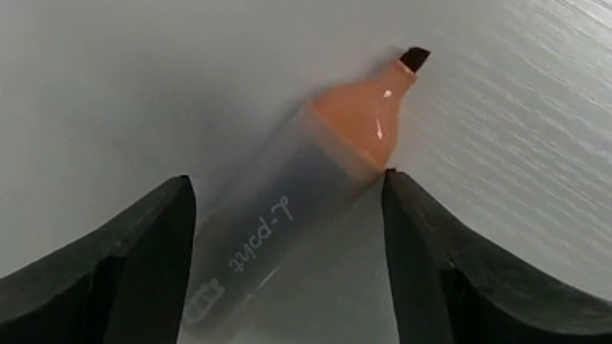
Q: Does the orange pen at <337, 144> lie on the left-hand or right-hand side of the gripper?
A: right
